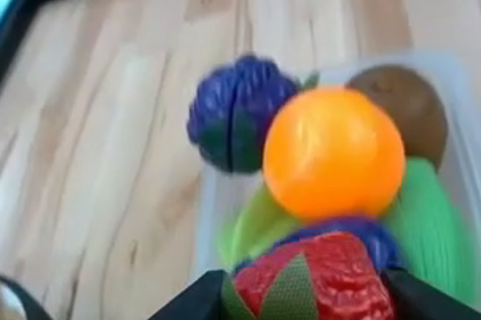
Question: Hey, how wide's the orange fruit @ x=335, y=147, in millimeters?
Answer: 51 mm

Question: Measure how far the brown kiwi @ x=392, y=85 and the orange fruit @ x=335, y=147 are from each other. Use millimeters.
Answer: 60 mm

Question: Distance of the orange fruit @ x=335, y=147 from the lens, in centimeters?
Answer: 18.1 cm

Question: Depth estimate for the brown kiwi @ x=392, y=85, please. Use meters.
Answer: 0.221 m

